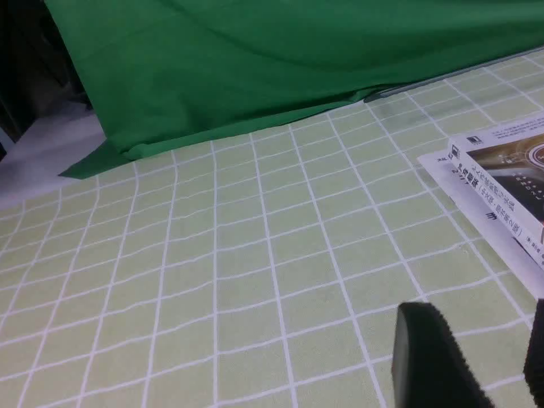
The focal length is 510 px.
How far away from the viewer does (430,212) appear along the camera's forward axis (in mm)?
415

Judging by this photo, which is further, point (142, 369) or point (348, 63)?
point (348, 63)

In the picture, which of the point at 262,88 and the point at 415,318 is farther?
the point at 262,88

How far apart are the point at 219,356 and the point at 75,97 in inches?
32.03

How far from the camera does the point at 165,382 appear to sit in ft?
1.125

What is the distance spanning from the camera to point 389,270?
1.219 feet

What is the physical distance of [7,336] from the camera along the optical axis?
1.433ft

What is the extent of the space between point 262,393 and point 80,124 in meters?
0.688

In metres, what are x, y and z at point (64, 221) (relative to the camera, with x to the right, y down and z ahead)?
(-0.236, 0.020, 0.595)

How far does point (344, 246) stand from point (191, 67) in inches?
13.52

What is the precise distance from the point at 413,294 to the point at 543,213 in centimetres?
9.8

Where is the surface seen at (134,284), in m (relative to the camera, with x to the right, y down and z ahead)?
(-0.120, 0.070, 0.452)

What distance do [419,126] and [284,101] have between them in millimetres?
194

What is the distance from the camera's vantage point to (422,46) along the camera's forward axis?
0.615m

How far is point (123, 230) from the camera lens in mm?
540

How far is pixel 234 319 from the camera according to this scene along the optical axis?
0.376 metres

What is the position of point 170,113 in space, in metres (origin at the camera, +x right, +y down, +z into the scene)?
(-0.132, -0.118, 0.674)

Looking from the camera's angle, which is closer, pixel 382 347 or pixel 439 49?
pixel 382 347

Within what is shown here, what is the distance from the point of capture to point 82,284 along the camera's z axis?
47.3cm

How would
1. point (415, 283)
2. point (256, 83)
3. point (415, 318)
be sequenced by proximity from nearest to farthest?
point (415, 318), point (415, 283), point (256, 83)

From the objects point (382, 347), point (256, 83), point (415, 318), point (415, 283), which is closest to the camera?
point (415, 318)

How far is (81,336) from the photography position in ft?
1.339

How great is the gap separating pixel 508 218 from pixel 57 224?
475 millimetres
